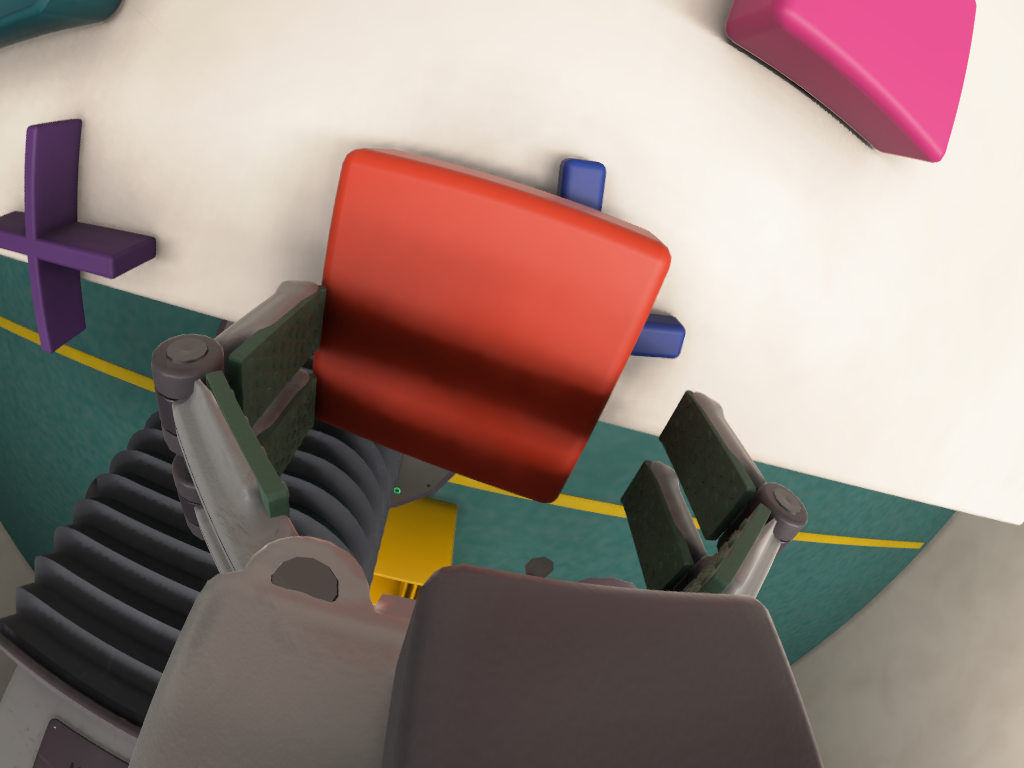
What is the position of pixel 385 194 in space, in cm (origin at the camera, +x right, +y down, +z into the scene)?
(-3.2, -4.8, 10.0)

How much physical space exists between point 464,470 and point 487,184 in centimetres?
8.5

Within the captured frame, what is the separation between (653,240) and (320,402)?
0.111 meters

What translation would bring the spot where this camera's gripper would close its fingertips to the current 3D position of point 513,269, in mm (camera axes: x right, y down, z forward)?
(6, -36, -31)

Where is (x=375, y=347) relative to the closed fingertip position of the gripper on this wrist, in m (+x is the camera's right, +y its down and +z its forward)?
(-0.033, -0.018, -0.015)

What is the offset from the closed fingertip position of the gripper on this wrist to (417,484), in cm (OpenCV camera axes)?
(-20.2, 21.3, 79.8)

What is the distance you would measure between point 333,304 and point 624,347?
0.081 m

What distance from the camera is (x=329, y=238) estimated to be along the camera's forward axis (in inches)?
4.30

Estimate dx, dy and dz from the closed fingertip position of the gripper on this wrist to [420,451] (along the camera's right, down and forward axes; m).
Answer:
(-0.023, 0.014, 0.000)

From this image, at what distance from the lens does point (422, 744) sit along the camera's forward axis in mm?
17

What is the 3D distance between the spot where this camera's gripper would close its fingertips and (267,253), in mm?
105

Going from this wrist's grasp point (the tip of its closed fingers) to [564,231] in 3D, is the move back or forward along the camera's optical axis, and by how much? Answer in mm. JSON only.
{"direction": "back", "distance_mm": 37}

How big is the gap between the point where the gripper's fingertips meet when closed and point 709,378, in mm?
102

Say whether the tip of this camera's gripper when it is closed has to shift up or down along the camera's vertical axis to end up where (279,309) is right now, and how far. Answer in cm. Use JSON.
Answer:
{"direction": "up", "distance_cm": 2.5}

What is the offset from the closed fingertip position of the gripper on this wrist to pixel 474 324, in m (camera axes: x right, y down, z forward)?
(-0.004, -0.023, -0.022)

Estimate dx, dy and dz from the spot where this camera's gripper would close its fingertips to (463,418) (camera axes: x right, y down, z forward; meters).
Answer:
(-0.008, 0.003, -0.008)

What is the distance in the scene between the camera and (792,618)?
1977mm

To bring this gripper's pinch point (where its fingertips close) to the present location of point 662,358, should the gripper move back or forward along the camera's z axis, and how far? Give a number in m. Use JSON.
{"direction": "forward", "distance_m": 0.037}

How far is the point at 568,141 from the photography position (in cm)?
13.0

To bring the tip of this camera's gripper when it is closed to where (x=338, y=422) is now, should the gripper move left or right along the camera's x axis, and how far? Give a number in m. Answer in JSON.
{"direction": "left", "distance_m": 0.051}
